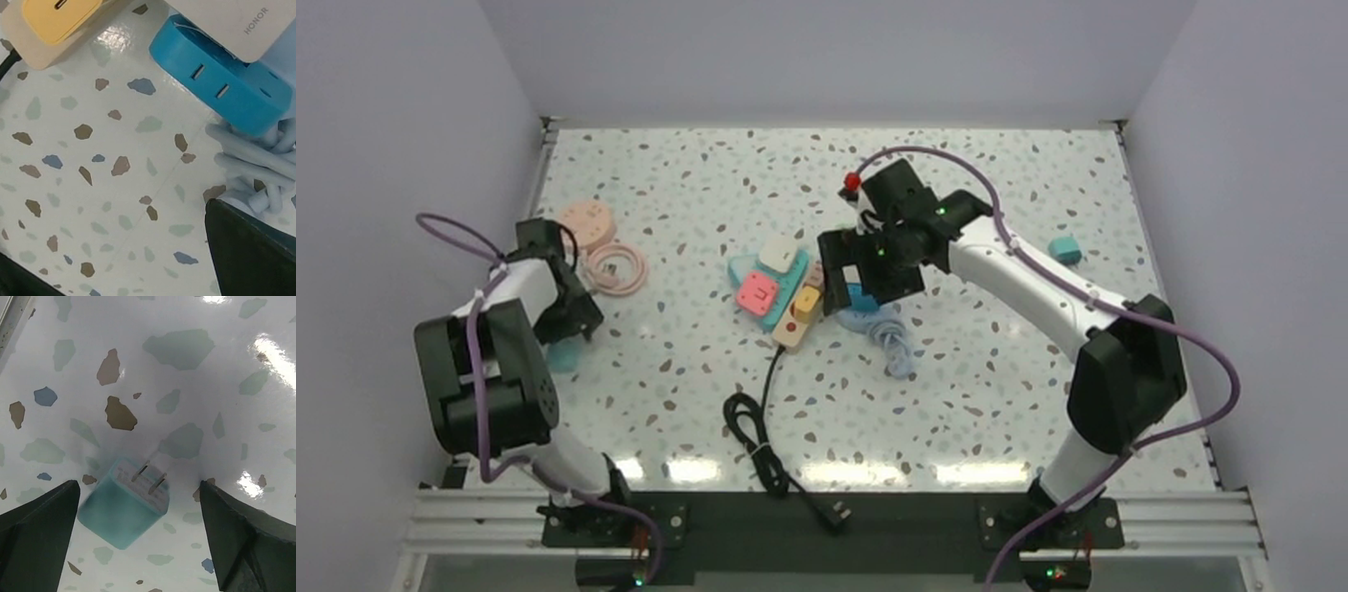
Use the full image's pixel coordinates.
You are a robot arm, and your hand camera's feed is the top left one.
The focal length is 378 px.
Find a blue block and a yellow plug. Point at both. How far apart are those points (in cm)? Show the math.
Blue block: pixel (216, 79), depth ≈ 15.1 cm
Yellow plug: pixel (63, 0), depth ≈ 17.9 cm
Gap across the image ≈ 7.8 cm
Depth gap = 17.9 - 15.1 = 2.8 cm
Distance = √(gap across the image² + depth gap²) = √(7.8² + 2.8²) = 8.3 cm
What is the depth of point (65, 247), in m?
0.35
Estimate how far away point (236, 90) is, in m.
0.15
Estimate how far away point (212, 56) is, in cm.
15.0
